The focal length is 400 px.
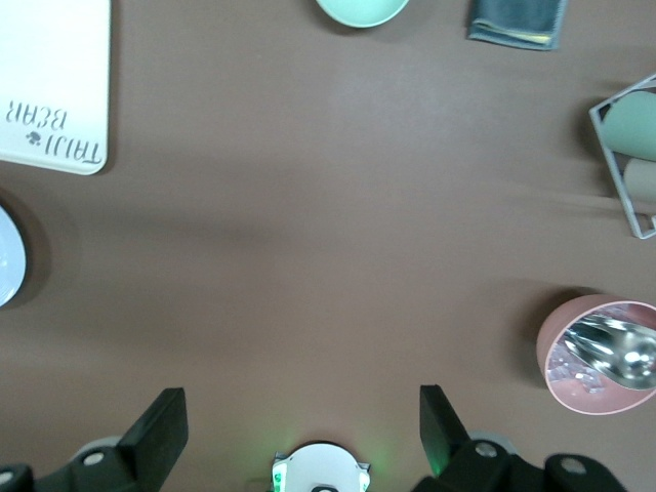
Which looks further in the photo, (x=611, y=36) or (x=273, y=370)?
(x=273, y=370)

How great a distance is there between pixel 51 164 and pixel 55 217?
83 mm

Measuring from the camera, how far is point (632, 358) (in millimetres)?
603

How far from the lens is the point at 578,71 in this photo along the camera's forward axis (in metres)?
0.552

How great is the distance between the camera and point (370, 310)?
26.04 inches

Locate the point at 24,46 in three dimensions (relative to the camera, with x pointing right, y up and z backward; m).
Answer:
(-0.417, 0.273, -0.536)

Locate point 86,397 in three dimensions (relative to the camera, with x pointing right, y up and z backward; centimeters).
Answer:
(-44.0, -27.0, -70.9)

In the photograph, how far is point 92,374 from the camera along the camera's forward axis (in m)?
0.695

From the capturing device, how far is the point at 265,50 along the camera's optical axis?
54.3 centimetres

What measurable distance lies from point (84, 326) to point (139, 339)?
94mm

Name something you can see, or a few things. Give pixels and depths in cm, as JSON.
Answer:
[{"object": "pink bowl", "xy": [596, 397], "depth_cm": 63.9}]

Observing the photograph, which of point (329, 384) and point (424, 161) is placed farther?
point (329, 384)

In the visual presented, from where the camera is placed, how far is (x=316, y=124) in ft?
1.878

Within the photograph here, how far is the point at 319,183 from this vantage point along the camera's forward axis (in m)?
0.598

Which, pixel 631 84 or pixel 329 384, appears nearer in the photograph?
pixel 631 84

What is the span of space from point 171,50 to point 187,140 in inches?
4.77

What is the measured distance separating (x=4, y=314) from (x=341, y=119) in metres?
0.642

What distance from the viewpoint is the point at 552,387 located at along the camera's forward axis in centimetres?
63.0
